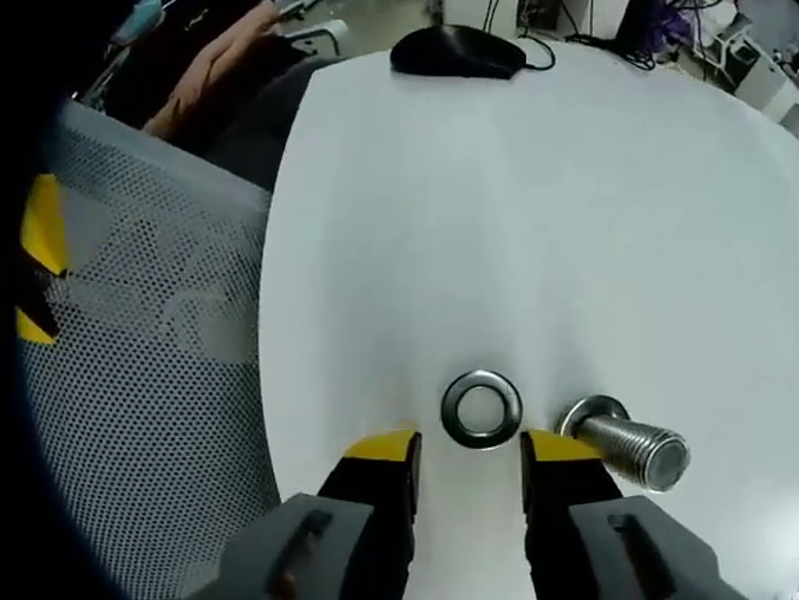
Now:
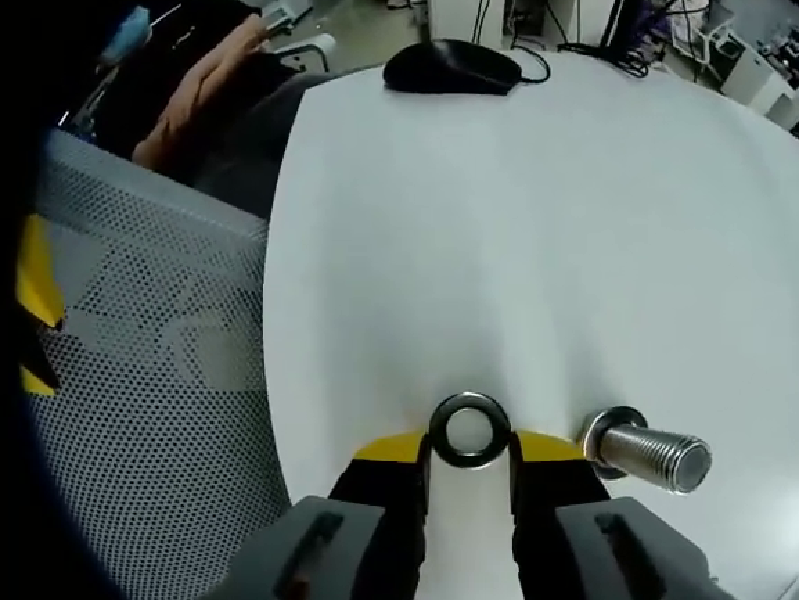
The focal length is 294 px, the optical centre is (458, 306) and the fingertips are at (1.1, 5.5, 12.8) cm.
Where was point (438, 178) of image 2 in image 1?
[440, 157]
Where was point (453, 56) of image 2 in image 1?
[460, 41]
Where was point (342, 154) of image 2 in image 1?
[348, 132]
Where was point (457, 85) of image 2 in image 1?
[462, 69]
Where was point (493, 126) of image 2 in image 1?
[497, 113]
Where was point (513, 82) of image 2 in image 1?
[516, 68]
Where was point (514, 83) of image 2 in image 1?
[517, 69]
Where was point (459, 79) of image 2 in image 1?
[463, 63]
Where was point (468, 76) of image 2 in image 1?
[473, 61]
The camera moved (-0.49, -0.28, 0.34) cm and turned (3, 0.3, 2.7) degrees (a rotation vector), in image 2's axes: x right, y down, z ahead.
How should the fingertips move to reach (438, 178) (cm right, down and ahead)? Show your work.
Same point in image 1: (440, 157)
Lens distortion: small
Corrected for the turn = (440, 157) rotated by (-3, -0.3, -2.7) degrees = (432, 177)
Parallax in x = 432 − 438 = -6 px, too small to triangulate
Depth by eye ≈ 16.3 cm
Right of the camera ≈ -1.2 cm
Down from the camera ≈ -7.7 cm
From the fingertips = (right, down, depth) − fingertips = (-1.2, -7.7, 16.3) − (1.1, 5.5, 12.8) = (-2.3, -13.2, 3.5) cm
Would closing now pinch that exact spot? no
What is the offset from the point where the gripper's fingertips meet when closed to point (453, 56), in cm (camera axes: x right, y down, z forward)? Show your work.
Same point in image 1: (460, 41)
Lens distortion: too large to triangulate
Depth by eye ≈ 17.0 cm
Right of the camera ≈ -0.4 cm
Down from the camera ≈ -20.0 cm
From the fingertips = (right, down, depth) − fingertips = (-0.4, -20.0, 17.0) − (1.1, 5.5, 12.8) = (-1.5, -25.5, 4.2) cm
Would closing now pinch that exact spot? no
